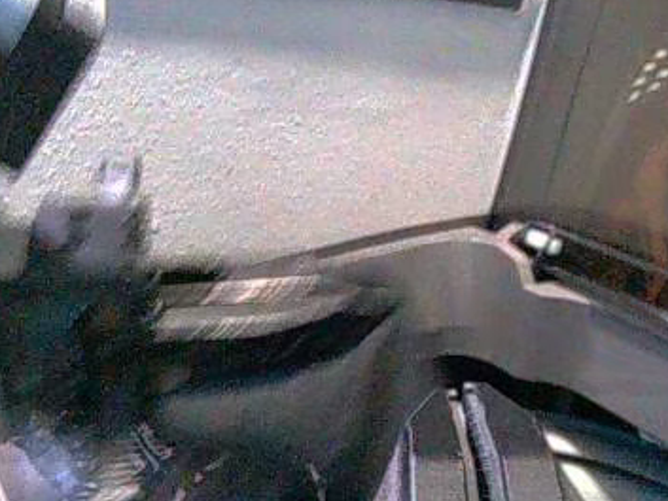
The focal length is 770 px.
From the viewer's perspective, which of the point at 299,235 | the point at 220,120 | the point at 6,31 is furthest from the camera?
the point at 299,235

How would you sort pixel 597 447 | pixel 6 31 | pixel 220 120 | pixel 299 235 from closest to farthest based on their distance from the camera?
pixel 6 31 → pixel 597 447 → pixel 220 120 → pixel 299 235

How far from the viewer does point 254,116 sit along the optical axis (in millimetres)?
615

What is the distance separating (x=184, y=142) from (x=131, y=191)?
0.385 meters

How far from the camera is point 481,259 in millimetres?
530

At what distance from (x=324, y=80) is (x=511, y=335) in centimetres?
26.5

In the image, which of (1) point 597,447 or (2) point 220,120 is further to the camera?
(2) point 220,120

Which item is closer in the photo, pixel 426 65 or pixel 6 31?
pixel 6 31

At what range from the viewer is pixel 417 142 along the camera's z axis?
0.719m

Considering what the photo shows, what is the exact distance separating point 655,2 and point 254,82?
0.295m

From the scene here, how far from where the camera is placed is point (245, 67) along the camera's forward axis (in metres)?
0.595

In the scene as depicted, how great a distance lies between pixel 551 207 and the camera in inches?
21.08

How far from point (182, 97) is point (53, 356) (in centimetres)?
40.2

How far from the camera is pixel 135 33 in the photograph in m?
0.538

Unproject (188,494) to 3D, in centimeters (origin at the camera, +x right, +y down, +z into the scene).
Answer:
(-4.3, 7.2, 22.2)

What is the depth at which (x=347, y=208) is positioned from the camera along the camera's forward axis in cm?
70.2

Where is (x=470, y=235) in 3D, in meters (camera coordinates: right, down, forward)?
(0.098, -0.011, 0.546)

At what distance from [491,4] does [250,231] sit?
0.987 ft

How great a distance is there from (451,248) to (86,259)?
0.367m

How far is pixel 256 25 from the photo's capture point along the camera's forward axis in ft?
1.930

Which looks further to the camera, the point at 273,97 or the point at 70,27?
the point at 273,97

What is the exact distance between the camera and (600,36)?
0.490 meters

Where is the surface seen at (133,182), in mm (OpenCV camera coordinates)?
(-56, -19, 220)
